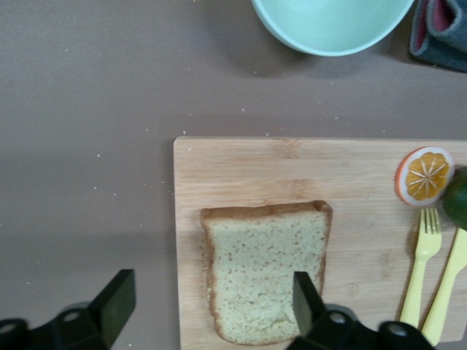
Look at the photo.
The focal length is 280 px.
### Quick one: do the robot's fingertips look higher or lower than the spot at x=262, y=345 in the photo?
higher

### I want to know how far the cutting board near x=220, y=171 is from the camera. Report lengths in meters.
0.243 m

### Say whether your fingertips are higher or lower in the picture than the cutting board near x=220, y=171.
lower

